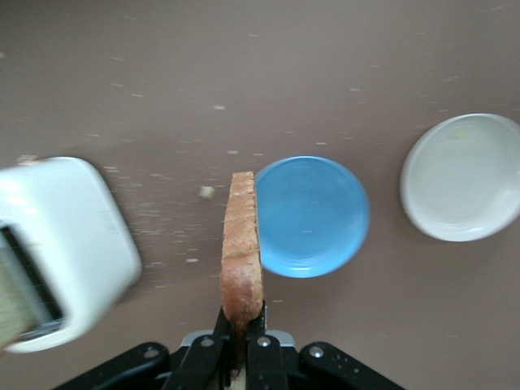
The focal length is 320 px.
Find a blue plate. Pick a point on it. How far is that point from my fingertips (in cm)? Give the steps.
Where the fingertips would meet: pixel (242, 317), depth ~ 16.4 cm
Blue plate: pixel (311, 199), depth ~ 49.8 cm
Forward = object depth - fingertip depth = 49.8 - 16.4 = 33.4 cm
Right of the fingertips ~ 8.7 cm
Down from the fingertips ~ -6.1 cm
Distance = sqrt(forward**2 + right**2 + down**2) = sqrt(33.4**2 + 8.7**2 + (-6.1)**2) = 35.0 cm
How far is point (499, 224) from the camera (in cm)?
49.8
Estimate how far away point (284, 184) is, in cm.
49.0
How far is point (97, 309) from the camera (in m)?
0.397
